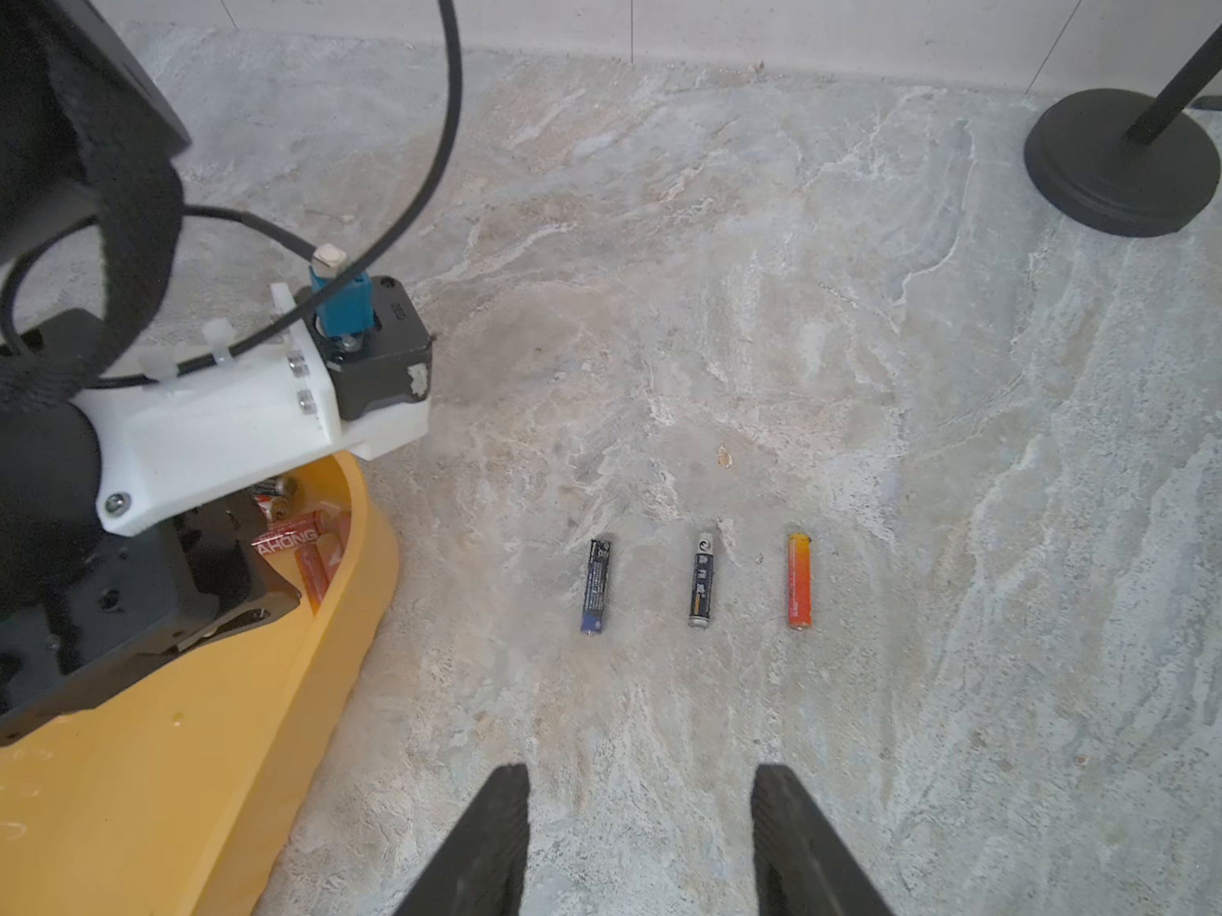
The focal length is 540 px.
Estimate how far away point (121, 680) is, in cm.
15.7
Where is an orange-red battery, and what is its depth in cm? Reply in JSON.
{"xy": [799, 583], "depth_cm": 25.9}
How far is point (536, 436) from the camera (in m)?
0.302
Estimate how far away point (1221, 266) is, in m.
0.337
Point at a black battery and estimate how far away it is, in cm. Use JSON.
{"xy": [707, 543], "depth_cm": 27.4}
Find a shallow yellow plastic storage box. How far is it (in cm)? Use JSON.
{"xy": [119, 824], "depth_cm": 23.2}
